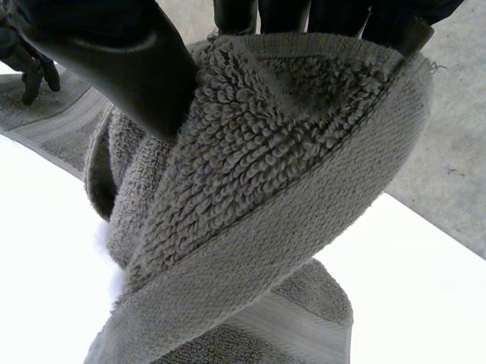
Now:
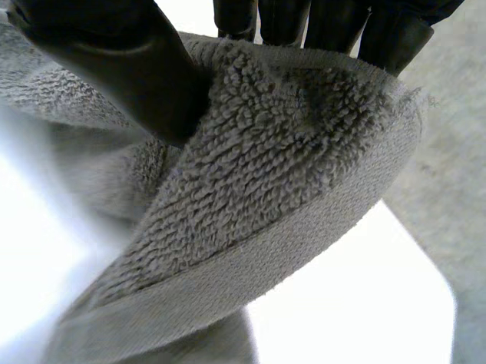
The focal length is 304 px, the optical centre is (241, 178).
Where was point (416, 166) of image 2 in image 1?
[442, 170]
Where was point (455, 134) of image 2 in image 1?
[470, 132]
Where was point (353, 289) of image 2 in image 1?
[429, 311]
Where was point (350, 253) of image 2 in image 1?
[410, 272]
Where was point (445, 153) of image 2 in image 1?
[467, 152]
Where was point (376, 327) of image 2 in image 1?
[471, 349]
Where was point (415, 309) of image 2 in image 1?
out of view
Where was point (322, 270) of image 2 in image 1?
[391, 296]
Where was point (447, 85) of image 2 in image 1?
[446, 90]
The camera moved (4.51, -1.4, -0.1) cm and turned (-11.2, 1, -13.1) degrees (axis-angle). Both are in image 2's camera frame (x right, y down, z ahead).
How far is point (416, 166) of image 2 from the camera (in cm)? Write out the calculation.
Same point in image 1: (442, 170)
Lens distortion: small
Corrected for the turn = (442, 170) rotated by (11.2, -1, 13.1) degrees = (440, 156)
Shift in x = 440 − 416 = 24 px
Pixels from centre = 440 − 241 = 199 px
Depth = (focal length × move right − pixels from centre × move ahead) / shift = (304 × 4.51 − 199 × (-0.1)) / 24 = (1371.04 − (-19.9)) / 24 = 1390.94 / 24 = 58.0 cm
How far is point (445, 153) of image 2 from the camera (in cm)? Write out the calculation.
Same point in image 1: (467, 152)
Lens distortion: small
Corrected for the turn = (467, 152) rotated by (11.2, -1, 13.1) degrees = (470, 144)
Shift in x = 470 − 445 = 25 px
Pixels from centre = 470 − 241 = 229 px
Depth = (focal length × move right − pixels from centre × move ahead) / shift = (304 × 4.51 − 229 × (-0.1)) / 25 = (1371.04 − (-22.9)) / 25 = 1393.94 / 25 = 55.8 cm
